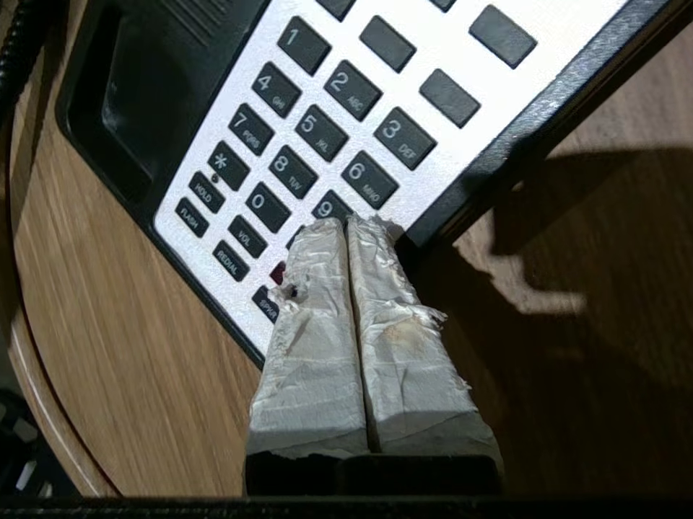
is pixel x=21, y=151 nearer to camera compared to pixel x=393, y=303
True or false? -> False
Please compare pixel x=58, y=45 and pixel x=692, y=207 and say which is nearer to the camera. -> Pixel x=692, y=207
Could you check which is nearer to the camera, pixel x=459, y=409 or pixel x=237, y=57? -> Pixel x=459, y=409
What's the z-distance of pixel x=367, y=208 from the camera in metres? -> 0.132 m
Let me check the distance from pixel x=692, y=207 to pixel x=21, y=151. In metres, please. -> 0.288 m
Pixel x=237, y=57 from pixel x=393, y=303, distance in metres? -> 0.091 m
